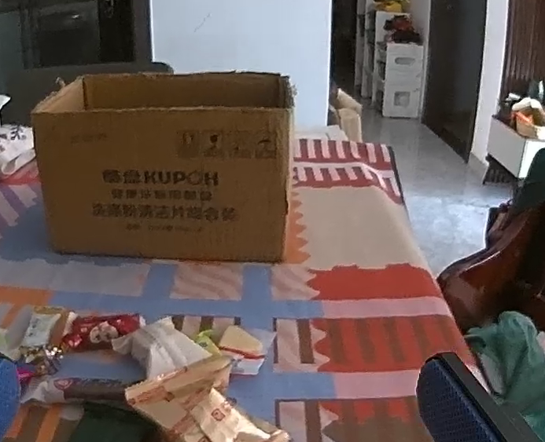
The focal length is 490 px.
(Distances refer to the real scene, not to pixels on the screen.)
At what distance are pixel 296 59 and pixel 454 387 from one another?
1582mm

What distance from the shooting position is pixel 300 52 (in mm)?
1557

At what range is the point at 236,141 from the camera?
39.5 centimetres

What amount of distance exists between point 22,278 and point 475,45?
3.10m

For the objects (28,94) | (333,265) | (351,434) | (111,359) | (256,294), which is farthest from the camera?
(28,94)

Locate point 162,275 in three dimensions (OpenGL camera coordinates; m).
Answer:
(-0.100, -0.050, -0.432)

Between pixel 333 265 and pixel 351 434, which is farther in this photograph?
pixel 333 265

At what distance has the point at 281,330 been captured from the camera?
373 mm

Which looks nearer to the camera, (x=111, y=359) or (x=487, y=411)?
(x=487, y=411)

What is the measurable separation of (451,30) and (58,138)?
344.9cm

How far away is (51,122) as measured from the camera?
38.5cm

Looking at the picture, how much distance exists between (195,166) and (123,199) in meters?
0.08

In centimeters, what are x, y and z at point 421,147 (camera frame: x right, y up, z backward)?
(100.9, 48.4, -314.8)

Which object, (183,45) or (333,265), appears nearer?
(333,265)

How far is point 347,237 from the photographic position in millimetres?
507

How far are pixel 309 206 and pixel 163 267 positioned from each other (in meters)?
0.20

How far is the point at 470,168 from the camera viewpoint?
2.82 meters

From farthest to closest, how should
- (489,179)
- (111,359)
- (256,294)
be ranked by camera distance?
1. (489,179)
2. (256,294)
3. (111,359)

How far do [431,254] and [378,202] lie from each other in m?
1.45

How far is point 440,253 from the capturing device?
6.331 feet

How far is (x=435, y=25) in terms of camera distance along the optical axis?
3309mm

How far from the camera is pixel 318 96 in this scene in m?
1.63

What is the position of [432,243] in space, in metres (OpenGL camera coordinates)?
(0.692, -0.099, -2.010)
